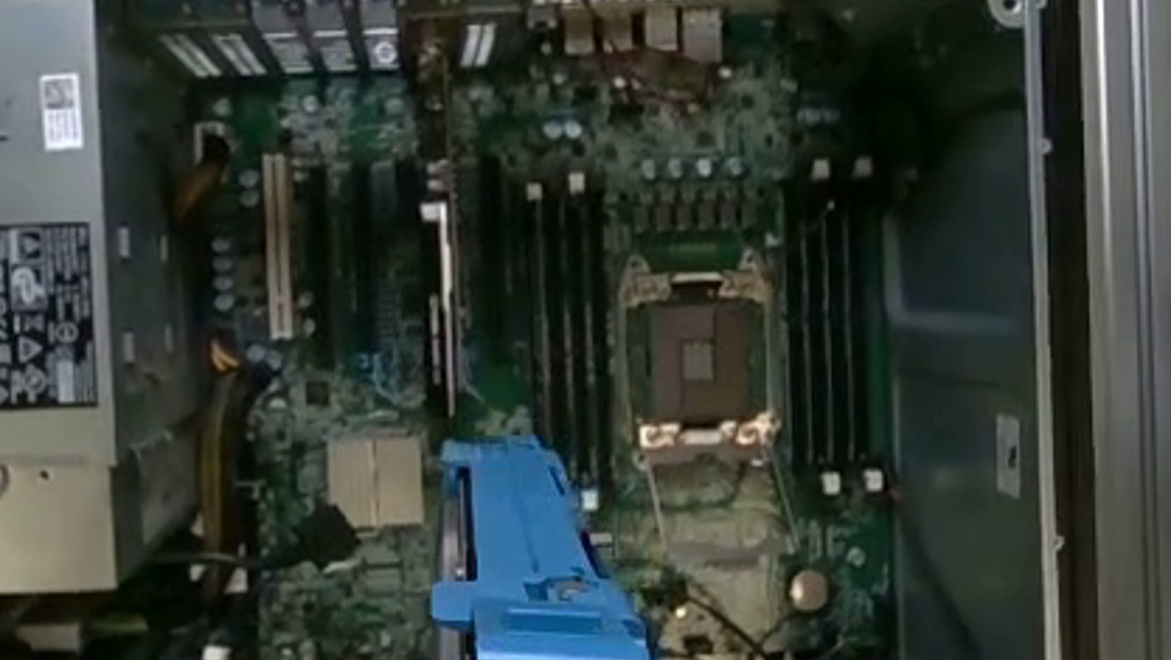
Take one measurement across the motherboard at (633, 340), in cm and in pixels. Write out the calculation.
Real span ≈ 31.6 cm
Endpoints: (213, 359), (878, 330)
Span in pixels = √((878 − 213)² + (359 − 330)²) = 666 px
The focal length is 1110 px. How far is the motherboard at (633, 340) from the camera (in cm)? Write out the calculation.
Distance = focal length × real span ÷ span in pixels = 1110 × 31.6 ÷ 666 = 52.7 cm
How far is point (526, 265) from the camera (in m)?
0.526
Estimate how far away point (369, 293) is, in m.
0.530
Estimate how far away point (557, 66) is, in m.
0.527
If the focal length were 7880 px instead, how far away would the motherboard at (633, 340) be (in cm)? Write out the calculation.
Distance = focal length × real span ÷ span in pixels = 7880 × 31.6 ÷ 666 = 373.9 cm
